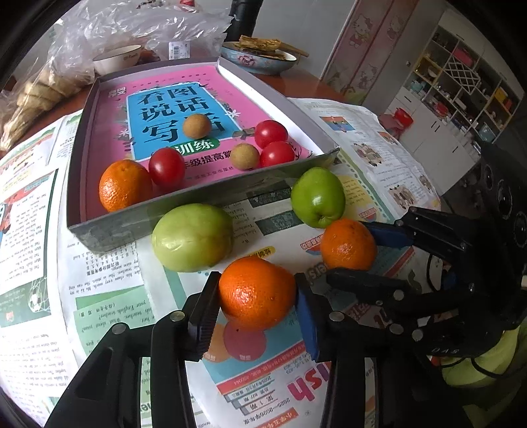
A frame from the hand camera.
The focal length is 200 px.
toward the orange @ (x=257, y=290), the camera-relative depth direction for the box @ (x=101, y=142): closer
The way the mandarin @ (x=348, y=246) must go, vertically in the frame, to land at the box @ (x=101, y=142) is up.
In this photo, the way the orange @ (x=257, y=290) must go, left or right, to reach the box @ (x=101, y=142) is left.
